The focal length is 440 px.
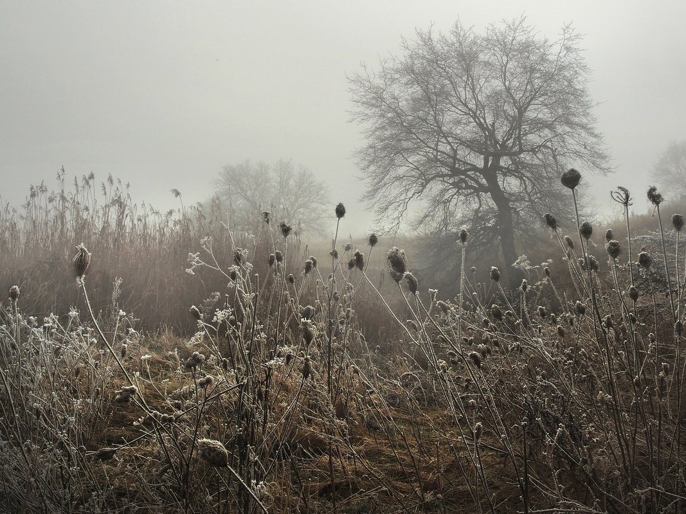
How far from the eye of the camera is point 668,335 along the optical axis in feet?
12.1

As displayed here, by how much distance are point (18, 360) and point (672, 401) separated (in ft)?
11.6

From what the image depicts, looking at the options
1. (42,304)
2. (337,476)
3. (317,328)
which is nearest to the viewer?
(337,476)

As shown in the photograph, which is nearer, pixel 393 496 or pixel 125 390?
pixel 125 390

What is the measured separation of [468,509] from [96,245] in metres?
6.43

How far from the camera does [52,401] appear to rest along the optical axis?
6.79 feet

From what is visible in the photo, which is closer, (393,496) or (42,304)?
(393,496)

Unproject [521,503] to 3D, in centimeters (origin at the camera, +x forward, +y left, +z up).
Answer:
(179, -72, -100)

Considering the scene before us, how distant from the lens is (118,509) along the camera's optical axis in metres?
1.47

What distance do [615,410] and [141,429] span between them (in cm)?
189

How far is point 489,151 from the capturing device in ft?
48.5

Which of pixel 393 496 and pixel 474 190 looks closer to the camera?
pixel 393 496

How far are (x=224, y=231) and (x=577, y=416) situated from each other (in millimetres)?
6596

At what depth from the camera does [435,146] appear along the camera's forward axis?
50.3ft

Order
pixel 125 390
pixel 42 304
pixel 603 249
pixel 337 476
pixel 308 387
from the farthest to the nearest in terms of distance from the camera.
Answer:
pixel 603 249 → pixel 42 304 → pixel 308 387 → pixel 337 476 → pixel 125 390

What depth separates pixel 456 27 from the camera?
16113mm

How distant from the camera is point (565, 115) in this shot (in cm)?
1476

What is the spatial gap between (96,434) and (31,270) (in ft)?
14.6

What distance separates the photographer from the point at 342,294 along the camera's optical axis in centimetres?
406

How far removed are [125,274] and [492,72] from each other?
46.8 ft

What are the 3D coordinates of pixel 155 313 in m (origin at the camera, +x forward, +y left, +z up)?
(5.52, 2.31, -0.70)

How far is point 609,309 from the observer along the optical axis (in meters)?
3.51

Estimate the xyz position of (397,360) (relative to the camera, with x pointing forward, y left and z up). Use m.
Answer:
(4.55, -0.56, -1.06)
